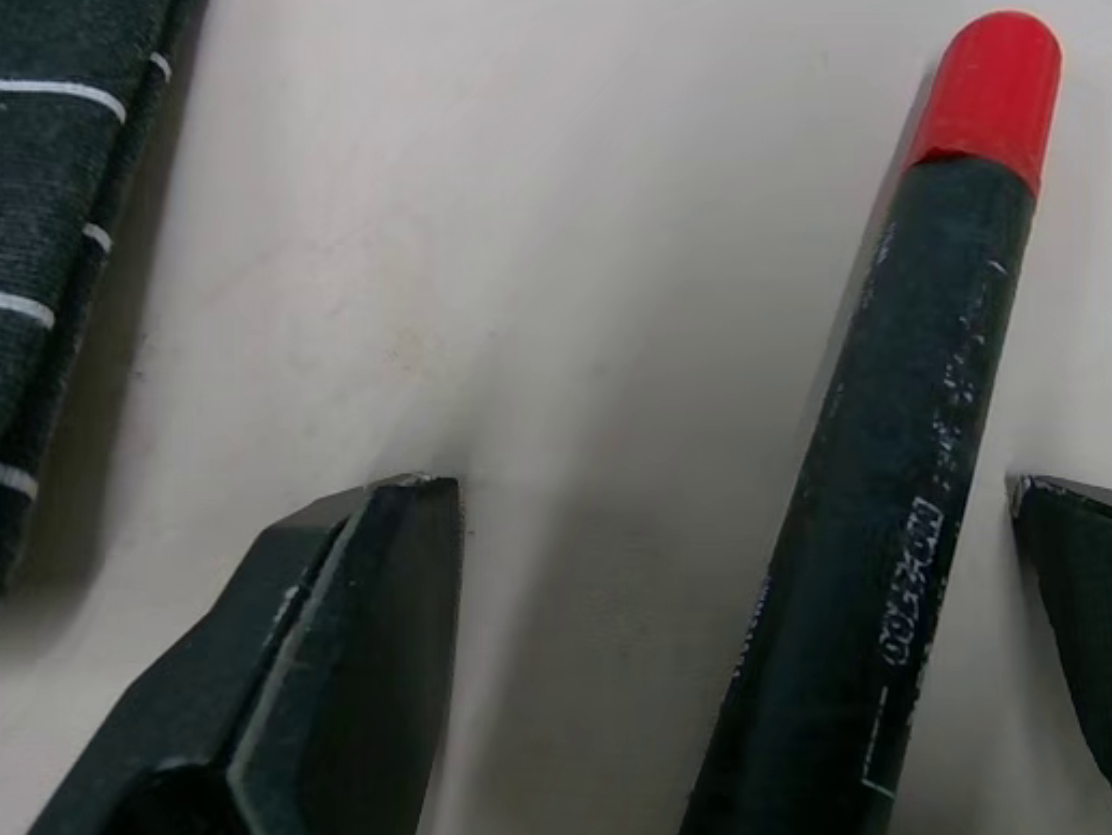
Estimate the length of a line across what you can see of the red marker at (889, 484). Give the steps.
Actual size: about 1.8 cm
Endpoints: (802, 463), (967, 504)
Size in pixels = sqrt((967 - 802)^2 + (504 - 463)^2) = 170 px
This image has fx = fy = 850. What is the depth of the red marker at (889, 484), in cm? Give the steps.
Distance = focal length * actual size / size in pixels = 850 * 1.8 / 170 = 9.0 cm
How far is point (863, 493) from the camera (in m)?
0.087
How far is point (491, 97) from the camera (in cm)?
12.4
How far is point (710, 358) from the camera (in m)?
0.107
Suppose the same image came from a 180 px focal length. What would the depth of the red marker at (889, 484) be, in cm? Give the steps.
Distance = focal length * actual size / size in pixels = 180 * 1.8 / 170 = 1.9 cm
